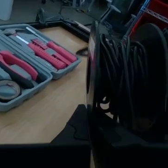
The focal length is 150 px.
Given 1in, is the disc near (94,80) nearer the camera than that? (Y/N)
N
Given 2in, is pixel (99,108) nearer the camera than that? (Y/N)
N
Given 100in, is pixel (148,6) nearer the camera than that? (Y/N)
Y
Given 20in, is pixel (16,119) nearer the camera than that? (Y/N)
Y
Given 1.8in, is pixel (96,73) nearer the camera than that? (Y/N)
N
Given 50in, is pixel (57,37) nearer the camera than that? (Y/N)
Y
